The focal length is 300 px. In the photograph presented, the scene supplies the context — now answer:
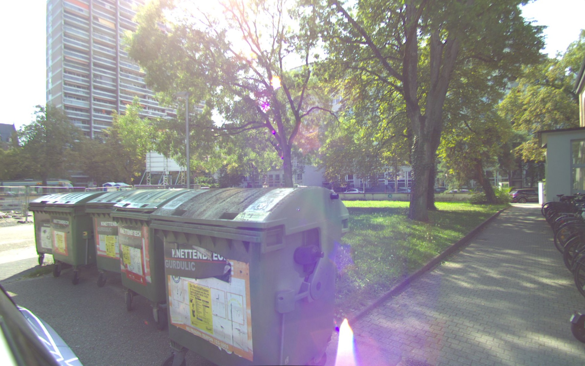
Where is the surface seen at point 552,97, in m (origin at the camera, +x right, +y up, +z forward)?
(22.91, 7.11, 26.37)

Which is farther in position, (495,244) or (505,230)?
(505,230)

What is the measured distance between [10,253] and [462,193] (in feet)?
96.4

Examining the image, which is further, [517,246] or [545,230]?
[545,230]

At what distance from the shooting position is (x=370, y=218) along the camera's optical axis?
35.2 ft

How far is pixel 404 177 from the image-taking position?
54.2 meters

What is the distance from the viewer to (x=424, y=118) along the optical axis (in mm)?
10196

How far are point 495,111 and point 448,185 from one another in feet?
20.6

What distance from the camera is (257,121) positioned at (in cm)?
1662

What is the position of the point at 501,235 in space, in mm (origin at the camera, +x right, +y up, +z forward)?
(6237, -1522, 8857)

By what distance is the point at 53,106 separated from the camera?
4277 cm

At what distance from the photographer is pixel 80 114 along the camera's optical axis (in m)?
73.4

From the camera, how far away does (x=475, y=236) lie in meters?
8.90

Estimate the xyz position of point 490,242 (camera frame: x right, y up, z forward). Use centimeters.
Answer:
(522, -151, 784)

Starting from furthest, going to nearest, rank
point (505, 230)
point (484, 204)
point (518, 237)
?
point (484, 204) → point (505, 230) → point (518, 237)

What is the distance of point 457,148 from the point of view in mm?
19522

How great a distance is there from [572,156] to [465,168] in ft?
30.3

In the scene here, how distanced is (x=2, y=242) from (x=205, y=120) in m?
9.18

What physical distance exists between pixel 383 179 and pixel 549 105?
20.6 m

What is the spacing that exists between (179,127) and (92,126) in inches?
2938

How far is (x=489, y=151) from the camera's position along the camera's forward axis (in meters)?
19.0

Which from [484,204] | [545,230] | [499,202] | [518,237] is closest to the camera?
[518,237]

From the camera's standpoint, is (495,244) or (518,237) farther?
(518,237)
